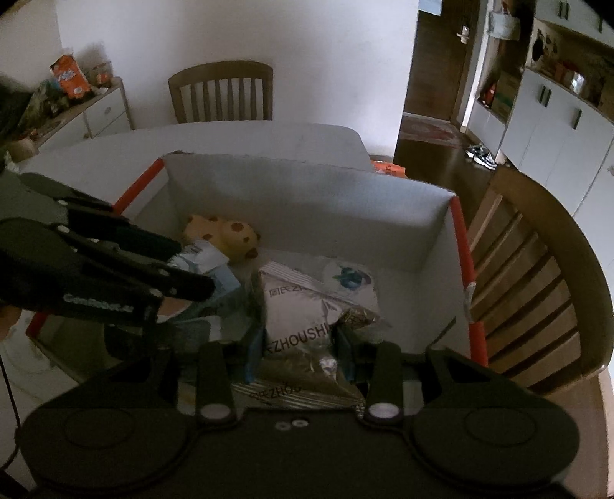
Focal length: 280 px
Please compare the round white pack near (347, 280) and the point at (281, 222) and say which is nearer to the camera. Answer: The round white pack near (347, 280) sits closer.
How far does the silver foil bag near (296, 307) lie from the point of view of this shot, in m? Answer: Looks like 0.146 metres.
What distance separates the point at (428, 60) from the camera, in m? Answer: It's roughly 2.049 metres from the lens.
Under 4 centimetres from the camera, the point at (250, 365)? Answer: no
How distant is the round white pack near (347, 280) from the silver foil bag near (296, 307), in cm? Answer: About 8.7 centimetres.
